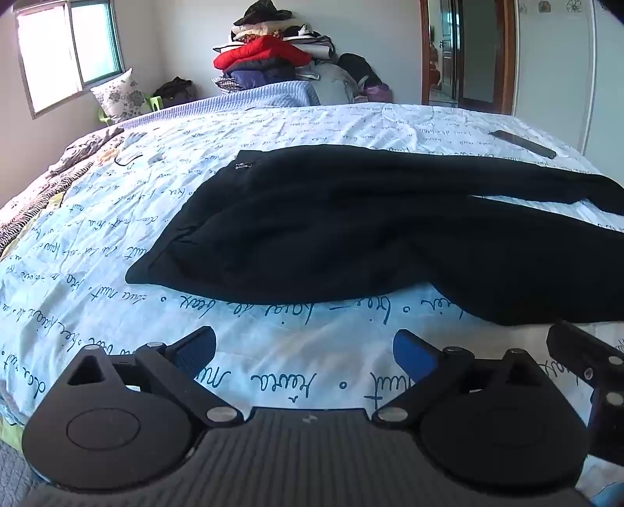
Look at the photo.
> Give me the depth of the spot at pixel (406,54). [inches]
The depth is 69.0 in.
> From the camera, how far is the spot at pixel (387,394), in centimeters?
15.8 cm from the camera.
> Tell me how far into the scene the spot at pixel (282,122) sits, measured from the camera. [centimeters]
About 60.8 cm from the camera.
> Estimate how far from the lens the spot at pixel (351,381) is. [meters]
Approximately 0.168 m.
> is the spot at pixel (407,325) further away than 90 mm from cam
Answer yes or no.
yes
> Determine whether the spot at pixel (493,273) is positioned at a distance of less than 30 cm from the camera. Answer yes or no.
yes
